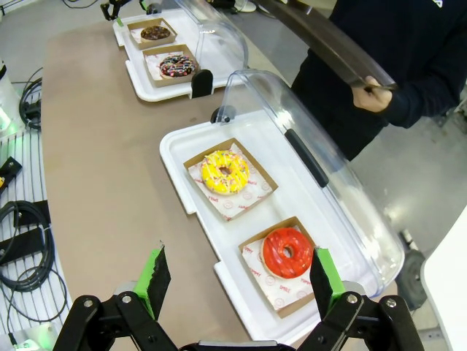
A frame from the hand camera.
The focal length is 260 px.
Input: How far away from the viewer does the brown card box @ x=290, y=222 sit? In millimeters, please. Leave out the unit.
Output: 480
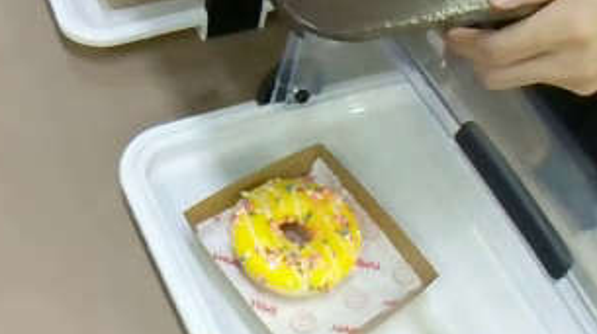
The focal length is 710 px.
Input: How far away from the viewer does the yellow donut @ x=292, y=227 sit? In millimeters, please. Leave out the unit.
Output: 508
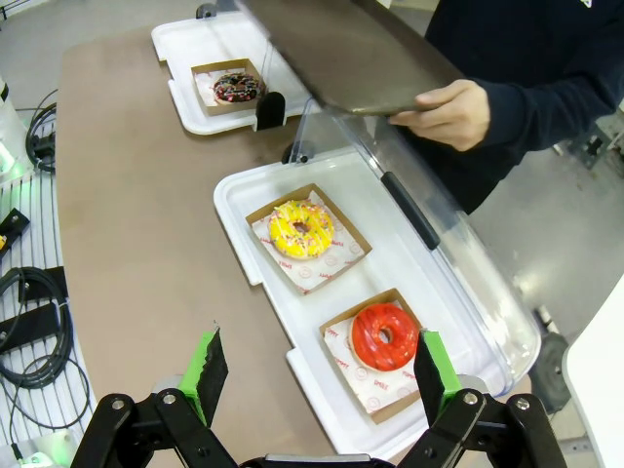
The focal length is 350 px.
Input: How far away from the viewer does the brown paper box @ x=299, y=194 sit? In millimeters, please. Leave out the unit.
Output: 537
